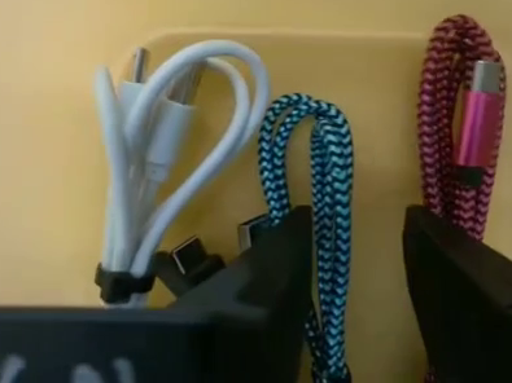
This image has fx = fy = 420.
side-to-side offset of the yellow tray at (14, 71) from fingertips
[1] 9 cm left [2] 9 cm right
1
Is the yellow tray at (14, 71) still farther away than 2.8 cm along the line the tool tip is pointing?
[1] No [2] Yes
1
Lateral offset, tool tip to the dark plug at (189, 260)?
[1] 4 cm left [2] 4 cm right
1
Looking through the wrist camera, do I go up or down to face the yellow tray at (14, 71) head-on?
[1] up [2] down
1
